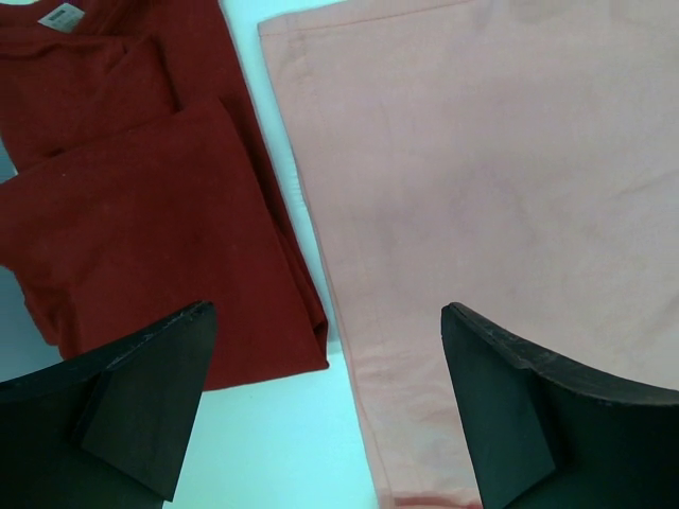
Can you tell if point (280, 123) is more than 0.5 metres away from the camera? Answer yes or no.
no
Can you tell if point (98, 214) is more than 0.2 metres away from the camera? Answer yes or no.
yes
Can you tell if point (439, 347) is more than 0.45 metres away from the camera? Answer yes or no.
no
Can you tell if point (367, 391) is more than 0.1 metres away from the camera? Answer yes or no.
yes
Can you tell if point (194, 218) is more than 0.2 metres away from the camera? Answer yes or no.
yes
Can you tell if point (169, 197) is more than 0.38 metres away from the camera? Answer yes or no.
no
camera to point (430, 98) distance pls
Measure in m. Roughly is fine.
0.24
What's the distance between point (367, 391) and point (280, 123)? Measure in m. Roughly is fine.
0.19
